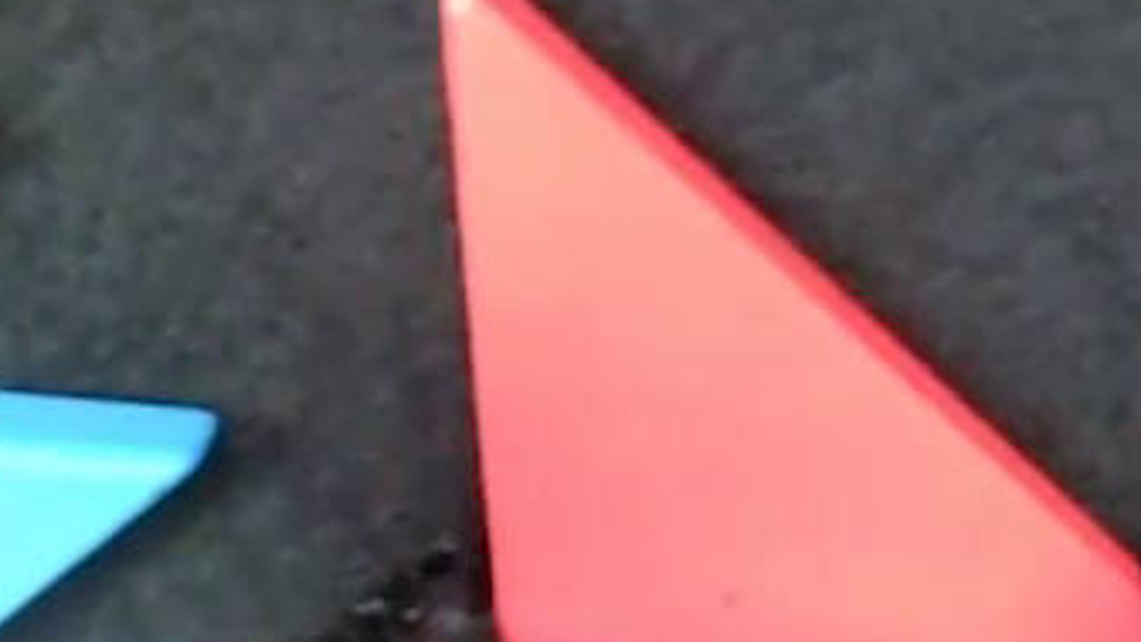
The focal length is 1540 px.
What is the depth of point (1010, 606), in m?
0.11
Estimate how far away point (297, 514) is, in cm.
11.5
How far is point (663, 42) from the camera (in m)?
0.10
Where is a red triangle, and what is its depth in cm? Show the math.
Position in the image: (803, 613)
Edges: (491, 541), (1049, 488)
Size in pixels = √((1049 − 491)² + (541 − 488)²) = 561 px
True size ≈ 4.0 cm
Depth = focal length × true size / size in pixels = 1540 × 4.0 / 561 = 11.0 cm
